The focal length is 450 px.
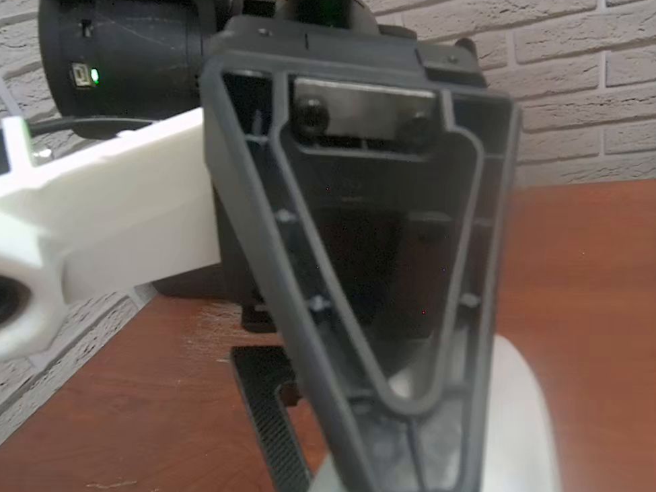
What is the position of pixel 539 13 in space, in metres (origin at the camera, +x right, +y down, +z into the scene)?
(0.268, -0.274, 0.534)

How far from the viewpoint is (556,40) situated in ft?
1.779

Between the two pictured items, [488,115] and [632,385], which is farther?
[632,385]

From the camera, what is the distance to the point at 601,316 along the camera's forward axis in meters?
0.394

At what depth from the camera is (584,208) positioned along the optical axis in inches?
21.02

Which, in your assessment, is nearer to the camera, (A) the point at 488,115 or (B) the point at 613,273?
(A) the point at 488,115

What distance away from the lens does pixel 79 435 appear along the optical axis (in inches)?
20.56

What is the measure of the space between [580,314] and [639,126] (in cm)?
31.1

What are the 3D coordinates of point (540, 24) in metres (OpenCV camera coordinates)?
(0.272, -0.263, 0.541)

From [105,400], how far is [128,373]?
3.7cm

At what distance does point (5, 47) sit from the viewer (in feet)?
1.996

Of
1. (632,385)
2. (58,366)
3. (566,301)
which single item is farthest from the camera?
(58,366)

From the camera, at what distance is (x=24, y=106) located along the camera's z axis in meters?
0.623

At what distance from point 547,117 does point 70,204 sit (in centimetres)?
62.0

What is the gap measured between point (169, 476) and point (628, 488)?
1.234 ft

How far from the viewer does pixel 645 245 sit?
17.61 inches

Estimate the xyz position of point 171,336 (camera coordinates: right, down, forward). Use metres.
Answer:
(-0.188, 0.108, 0.612)

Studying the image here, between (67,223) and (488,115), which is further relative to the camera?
(67,223)

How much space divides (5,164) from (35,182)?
23mm

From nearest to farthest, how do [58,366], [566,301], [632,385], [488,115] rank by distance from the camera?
[488,115] → [632,385] → [566,301] → [58,366]

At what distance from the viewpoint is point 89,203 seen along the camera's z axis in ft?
0.409

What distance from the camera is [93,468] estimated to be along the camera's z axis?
0.474 metres

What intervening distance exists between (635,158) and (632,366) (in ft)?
1.169
